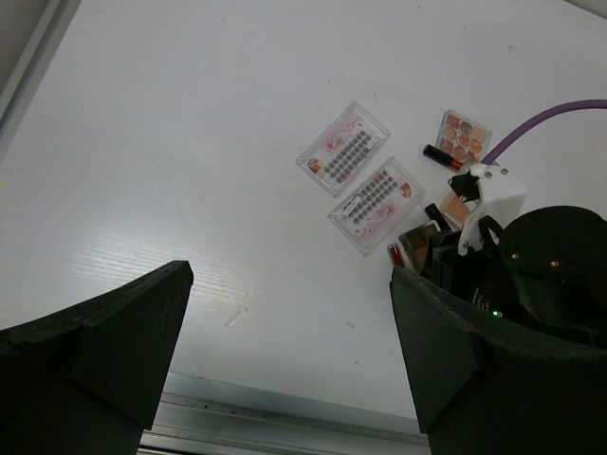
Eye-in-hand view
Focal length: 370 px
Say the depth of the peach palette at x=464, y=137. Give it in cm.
It's 50.4 cm away.
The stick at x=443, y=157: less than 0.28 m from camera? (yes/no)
No
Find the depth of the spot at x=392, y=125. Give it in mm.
About 483 mm from the camera.
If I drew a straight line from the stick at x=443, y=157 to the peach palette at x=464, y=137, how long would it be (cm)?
I get 5.4 cm.
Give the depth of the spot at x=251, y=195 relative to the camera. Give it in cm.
That's 41.8 cm.
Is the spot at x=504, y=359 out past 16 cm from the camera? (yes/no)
No
